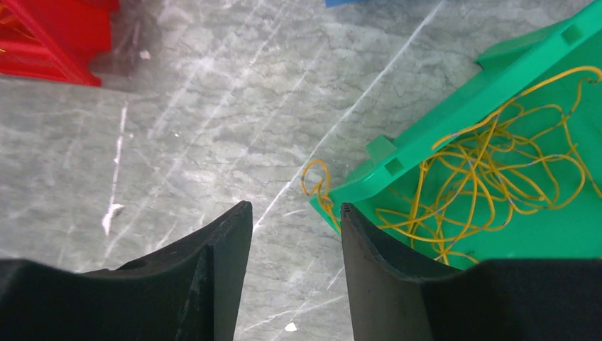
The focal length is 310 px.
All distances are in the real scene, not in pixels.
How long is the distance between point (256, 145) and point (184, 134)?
5.6 cm

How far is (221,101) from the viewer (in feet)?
0.734

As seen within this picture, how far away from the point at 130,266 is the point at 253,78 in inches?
6.67

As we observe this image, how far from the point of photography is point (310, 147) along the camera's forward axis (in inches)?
8.88

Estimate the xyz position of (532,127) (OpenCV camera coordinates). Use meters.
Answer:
(0.152, -0.028, 0.205)

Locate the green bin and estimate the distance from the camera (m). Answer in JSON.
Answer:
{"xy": [441, 134], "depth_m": 0.138}

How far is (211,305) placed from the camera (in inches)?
3.36

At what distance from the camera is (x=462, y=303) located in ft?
0.125

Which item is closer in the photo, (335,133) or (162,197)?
(335,133)

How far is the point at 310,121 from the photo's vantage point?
0.221 meters

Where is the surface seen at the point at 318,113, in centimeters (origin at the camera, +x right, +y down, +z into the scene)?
(0.8, -4.0, 21.9)

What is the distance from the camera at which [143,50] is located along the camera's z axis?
0.723 feet

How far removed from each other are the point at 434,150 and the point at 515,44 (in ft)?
0.289

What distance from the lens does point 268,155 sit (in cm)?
23.0

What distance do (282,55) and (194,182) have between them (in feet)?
0.384

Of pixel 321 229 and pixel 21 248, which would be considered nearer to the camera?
pixel 321 229

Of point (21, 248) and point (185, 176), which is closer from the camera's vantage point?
point (185, 176)

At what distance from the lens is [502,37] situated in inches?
7.80
